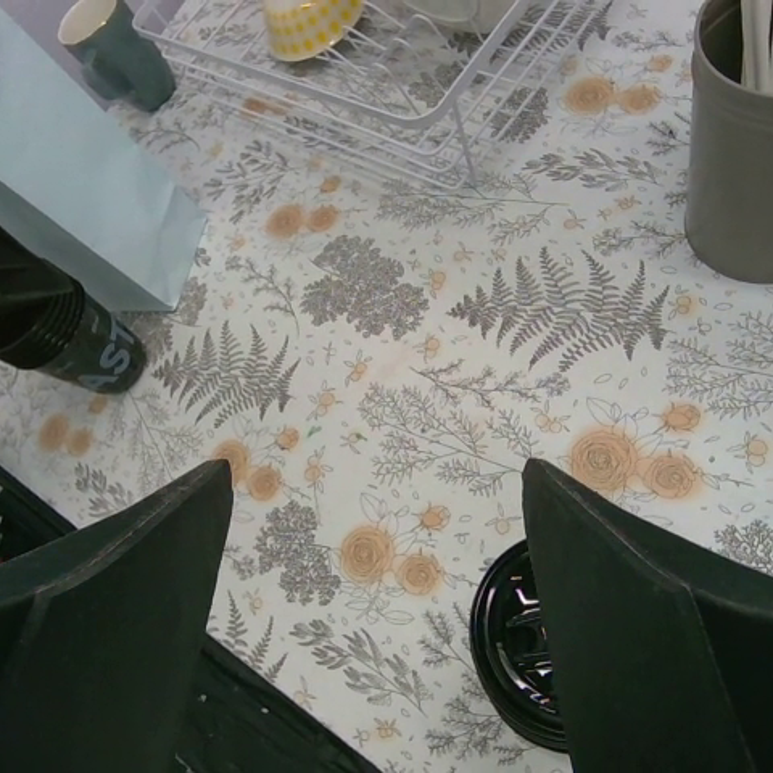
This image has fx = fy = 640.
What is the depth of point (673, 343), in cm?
41.7
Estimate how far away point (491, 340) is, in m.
0.470
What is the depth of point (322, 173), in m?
0.607
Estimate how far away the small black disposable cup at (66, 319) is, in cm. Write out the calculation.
Actual span ≈ 7.7 cm
Edge pixels: (50, 374), (77, 284)
Span in pixels = √((77 − 50)² + (374 − 284)²) = 94 px
Distance = focal length × actual span ÷ span in pixels = 640 × 7.7 ÷ 94 = 52.4 cm
